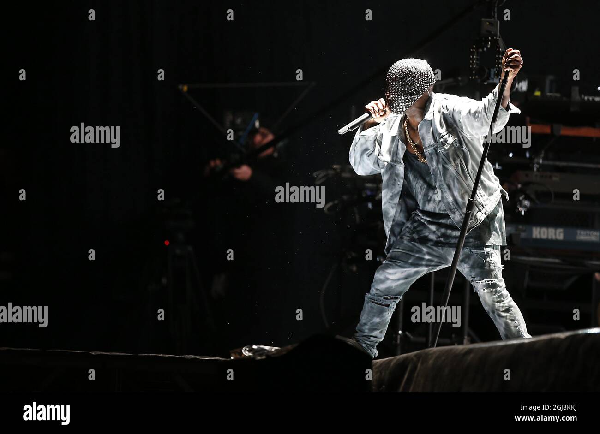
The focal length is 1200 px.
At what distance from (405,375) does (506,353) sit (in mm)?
942

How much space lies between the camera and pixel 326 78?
799cm

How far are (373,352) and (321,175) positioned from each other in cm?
147

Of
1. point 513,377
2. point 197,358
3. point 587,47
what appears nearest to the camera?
point 513,377

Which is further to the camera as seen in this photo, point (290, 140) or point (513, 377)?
point (290, 140)

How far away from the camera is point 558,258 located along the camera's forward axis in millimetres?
8094

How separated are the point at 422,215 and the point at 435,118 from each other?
21.9 inches

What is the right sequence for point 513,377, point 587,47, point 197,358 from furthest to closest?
point 587,47
point 197,358
point 513,377

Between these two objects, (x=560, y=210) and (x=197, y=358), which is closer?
(x=197, y=358)

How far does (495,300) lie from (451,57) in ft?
6.54

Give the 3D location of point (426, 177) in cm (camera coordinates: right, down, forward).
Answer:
(70, -22, 666)

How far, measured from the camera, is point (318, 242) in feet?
26.1

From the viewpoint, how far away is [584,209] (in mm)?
8164

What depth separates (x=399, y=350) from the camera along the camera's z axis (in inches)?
296

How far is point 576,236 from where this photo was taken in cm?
809

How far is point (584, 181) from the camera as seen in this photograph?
26.2 feet

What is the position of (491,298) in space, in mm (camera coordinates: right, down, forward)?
(1009, 427, 6316)

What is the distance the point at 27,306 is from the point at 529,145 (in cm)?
365

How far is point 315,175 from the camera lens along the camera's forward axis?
25.7 feet

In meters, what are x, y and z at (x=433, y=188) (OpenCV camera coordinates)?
(0.74, -0.16, 6.63)

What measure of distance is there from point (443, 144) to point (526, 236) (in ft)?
5.67

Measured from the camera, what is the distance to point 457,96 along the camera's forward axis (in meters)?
6.63

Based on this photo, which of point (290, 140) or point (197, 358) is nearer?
point (197, 358)
